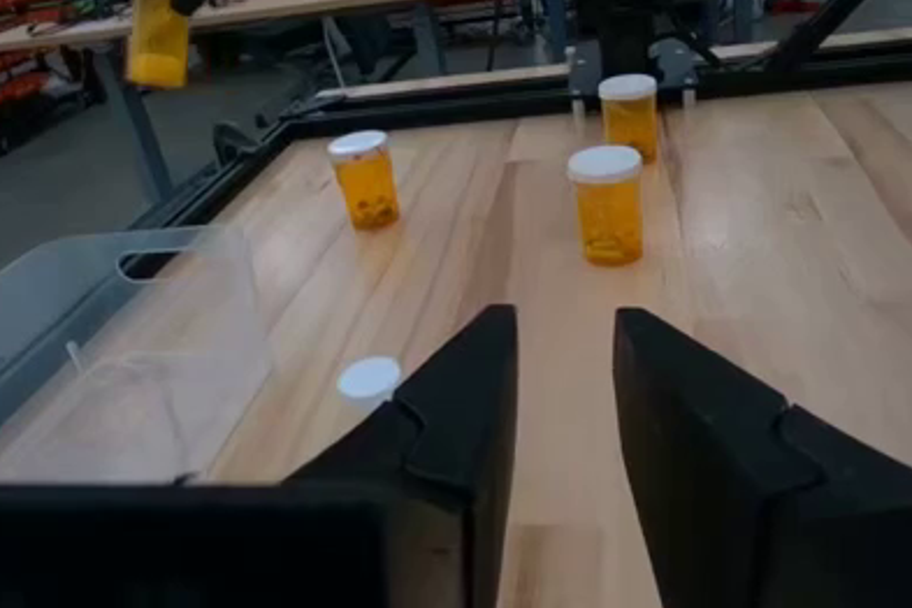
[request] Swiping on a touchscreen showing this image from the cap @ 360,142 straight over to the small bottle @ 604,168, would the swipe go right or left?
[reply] right
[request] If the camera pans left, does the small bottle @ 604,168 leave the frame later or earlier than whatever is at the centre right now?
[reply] earlier
